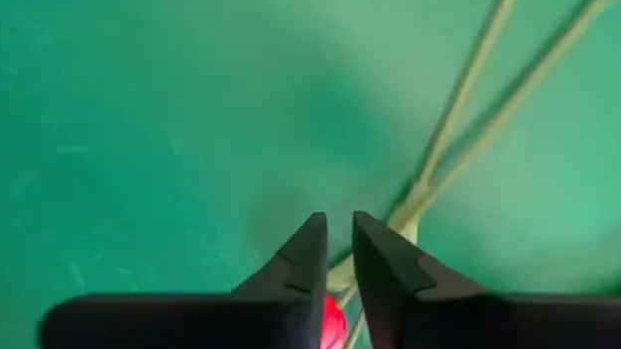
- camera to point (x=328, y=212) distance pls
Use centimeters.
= 18.2
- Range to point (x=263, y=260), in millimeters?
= 194
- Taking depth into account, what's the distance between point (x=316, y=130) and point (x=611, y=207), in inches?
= 6.4
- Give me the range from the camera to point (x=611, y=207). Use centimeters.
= 16.9
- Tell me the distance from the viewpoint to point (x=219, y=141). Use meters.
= 0.175
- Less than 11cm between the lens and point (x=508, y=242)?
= no
